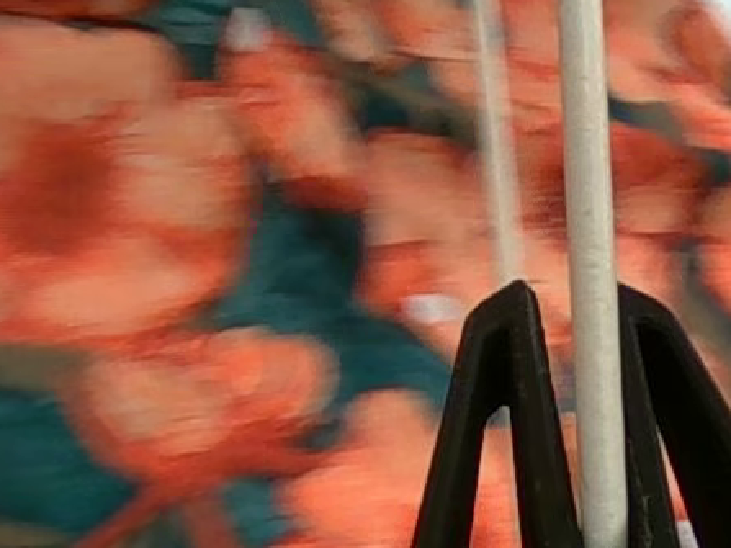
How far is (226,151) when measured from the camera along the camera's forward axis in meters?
0.33

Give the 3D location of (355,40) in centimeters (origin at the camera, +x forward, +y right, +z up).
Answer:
(37.8, -0.3, 8.1)

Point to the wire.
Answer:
[584,417]

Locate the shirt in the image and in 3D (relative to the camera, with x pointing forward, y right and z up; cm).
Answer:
(49, 188), at (30.0, -8.5, 2.3)

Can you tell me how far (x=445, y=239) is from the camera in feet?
1.12

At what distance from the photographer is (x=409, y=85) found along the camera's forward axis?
373 millimetres

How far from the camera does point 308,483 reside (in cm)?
27.2

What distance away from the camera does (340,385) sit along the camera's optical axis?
0.29 m

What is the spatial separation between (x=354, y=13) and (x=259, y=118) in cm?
7.3

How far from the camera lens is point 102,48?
334mm

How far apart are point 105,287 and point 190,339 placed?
26 millimetres

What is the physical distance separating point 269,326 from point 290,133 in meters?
0.07

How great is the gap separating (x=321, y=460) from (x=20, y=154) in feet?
0.39

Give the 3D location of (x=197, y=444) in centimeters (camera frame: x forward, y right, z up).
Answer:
(26.9, -4.2, -4.3)

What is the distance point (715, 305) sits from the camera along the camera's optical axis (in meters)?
0.37

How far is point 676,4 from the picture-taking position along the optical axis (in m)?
0.47
